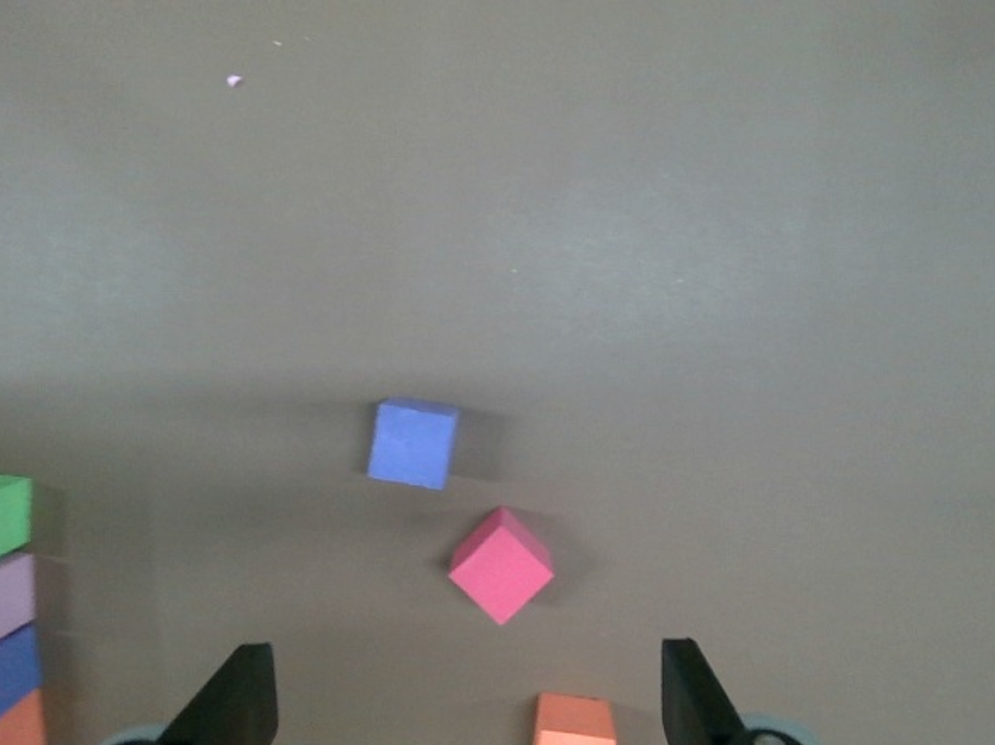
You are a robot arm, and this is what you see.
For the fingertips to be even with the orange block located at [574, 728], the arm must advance 0.357 metres.
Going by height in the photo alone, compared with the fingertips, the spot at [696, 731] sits lower.
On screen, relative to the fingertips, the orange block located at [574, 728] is lower.
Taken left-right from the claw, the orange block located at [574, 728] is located 0.065 metres right.
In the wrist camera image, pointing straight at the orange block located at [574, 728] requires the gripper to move down.
